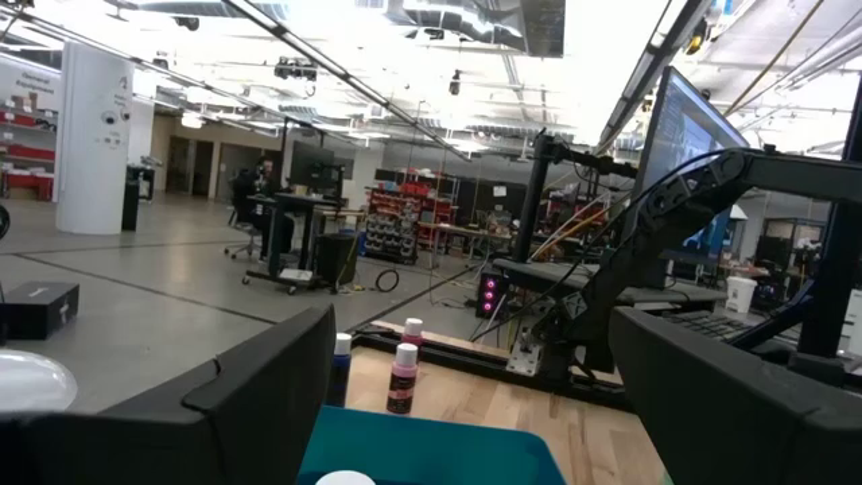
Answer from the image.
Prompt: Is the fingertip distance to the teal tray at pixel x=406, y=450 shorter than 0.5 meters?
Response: yes

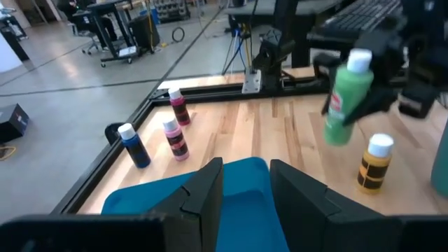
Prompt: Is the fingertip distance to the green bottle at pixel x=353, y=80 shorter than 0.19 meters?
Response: no

